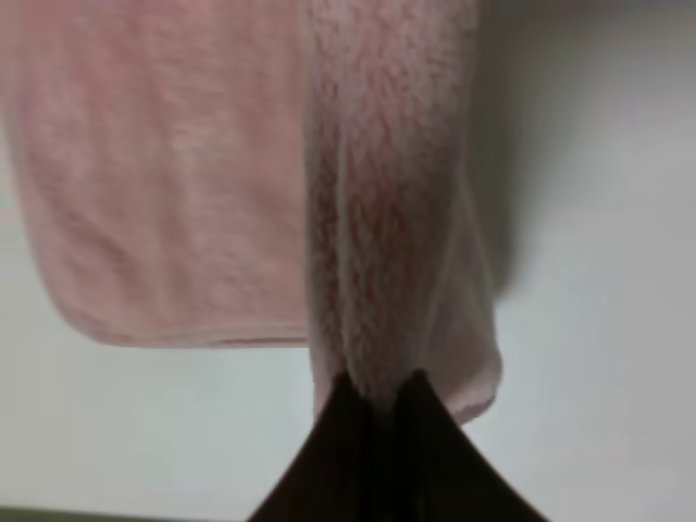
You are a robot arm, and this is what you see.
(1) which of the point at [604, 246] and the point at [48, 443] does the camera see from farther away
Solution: The point at [48, 443]
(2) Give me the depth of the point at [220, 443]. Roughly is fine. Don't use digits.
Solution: Thirty centimetres
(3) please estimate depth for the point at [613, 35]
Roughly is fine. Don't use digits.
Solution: Twenty-two centimetres
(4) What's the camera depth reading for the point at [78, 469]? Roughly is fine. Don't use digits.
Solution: Thirty-one centimetres
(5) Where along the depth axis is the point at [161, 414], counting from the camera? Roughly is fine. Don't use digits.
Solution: Thirty centimetres
